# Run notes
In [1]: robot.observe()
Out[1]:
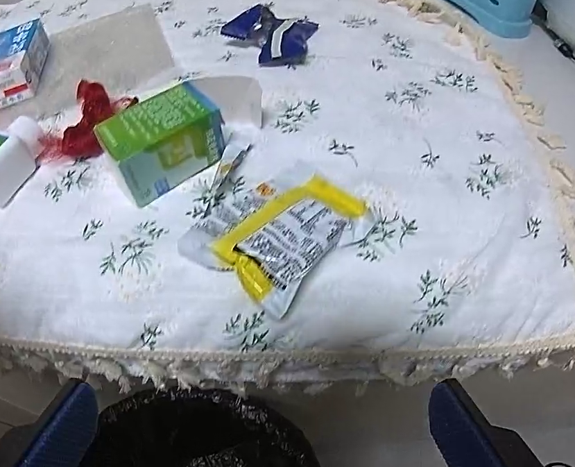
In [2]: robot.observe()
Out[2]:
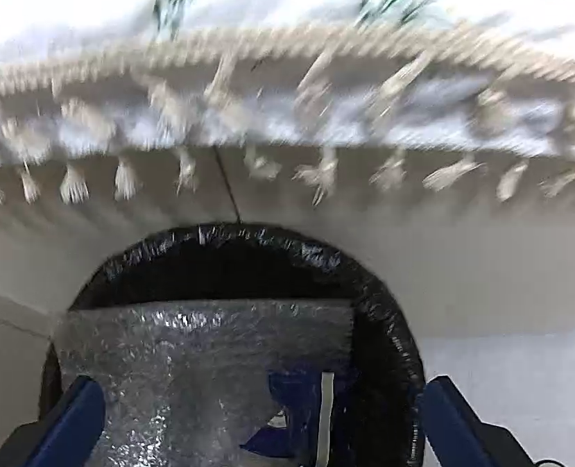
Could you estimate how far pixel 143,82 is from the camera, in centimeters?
approximately 13.1 cm
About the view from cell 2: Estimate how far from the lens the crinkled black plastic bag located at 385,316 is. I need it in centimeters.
approximately 27.8 cm
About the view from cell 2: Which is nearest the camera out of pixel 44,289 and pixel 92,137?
pixel 92,137
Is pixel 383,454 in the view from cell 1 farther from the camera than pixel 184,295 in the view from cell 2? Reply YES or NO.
YES
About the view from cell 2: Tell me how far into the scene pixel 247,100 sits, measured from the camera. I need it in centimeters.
approximately 14.1 cm
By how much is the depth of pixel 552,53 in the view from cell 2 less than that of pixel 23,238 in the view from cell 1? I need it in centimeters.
15.8 cm
